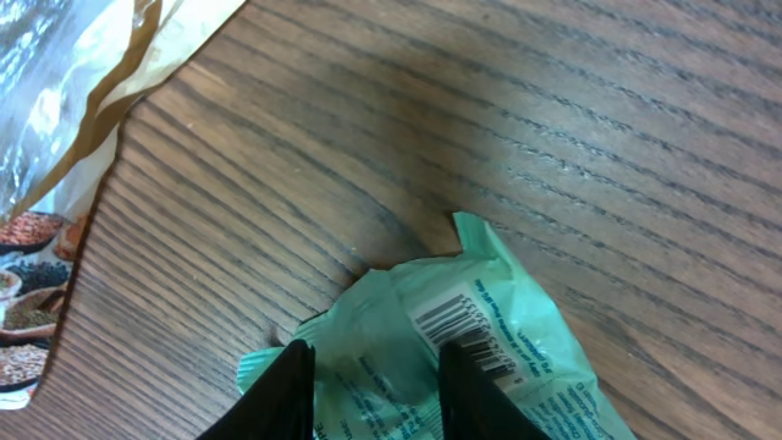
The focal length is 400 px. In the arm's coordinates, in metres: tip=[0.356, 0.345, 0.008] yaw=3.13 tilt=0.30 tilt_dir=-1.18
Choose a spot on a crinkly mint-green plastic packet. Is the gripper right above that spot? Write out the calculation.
Crinkly mint-green plastic packet: pixel (468, 298)
Spot straight below the gripper: (386, 363)
Gap right in the image ≈ 0.019 m
Gap up in the image ≈ 0.018 m
Image right, in the arm's axes = (cos(yaw), sin(yaw)) = (cos(3.13), sin(3.13)) = (-1.000, 0.012)
Image up, in the arm's axes = (-sin(yaw), cos(yaw)) = (-0.012, -1.000)
Move = gap right × image right + gap up × image up = 0.019 × (-1.000, 0.012) + 0.018 × (-0.012, -1.000) = (-0.019, -0.018) m
Target = tip + move = (0.356, 0.345) + (-0.019, -0.018) = (0.337, 0.327) m
Length of the move = √((-0.019)² + (-0.018)²) = 0.026 m
Lined up (within 0.02 m)? 0.026 ≥ 0.02, so no
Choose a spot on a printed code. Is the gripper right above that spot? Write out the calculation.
Printed code: pixel (449, 319)
Spot straight below the gripper: (386, 363)
Gap right in the image ≈ 0.015 m
Gap up in the image ≈ 0.013 m
Image right, in the arm's axes = (cos(yaw), sin(yaw)) = (cos(3.13), sin(3.13)) = (-1.000, 0.012)
Image up, in the arm's axes = (-sin(yaw), cos(yaw)) = (-0.012, -1.000)
Move = gap right × image right + gap up × image up = 0.015 × (-1.000, 0.012) + 0.013 × (-0.012, -1.000) = (-0.015, -0.013) m
Target = tip + move = (0.356, 0.345) + (-0.015, -0.013) = (0.341, 0.332) m
Length of the move = √((-0.015)² + (-0.013)²) = 0.01985 m
Lined up (within 0.02 m)? 0.01985 < 0.02, so yes
